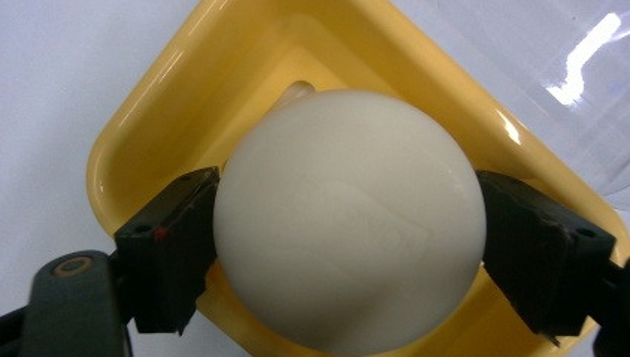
the surface at (574, 145) vs the white ball seen at (347, 223) farther: surface at (574, 145)
farther of the yellow tray seen at (148, 111) and the surface at (148, 29): surface at (148, 29)
the surface at (373, 245) depth estimate (metres): 0.069
depth at the surface at (103, 193) (metres): 0.086
sensor-to-surface at (285, 286) distance (metres): 0.072
spatial distance the yellow tray seen at (148, 111) to the white ball seen at (347, 223) (metres): 0.059
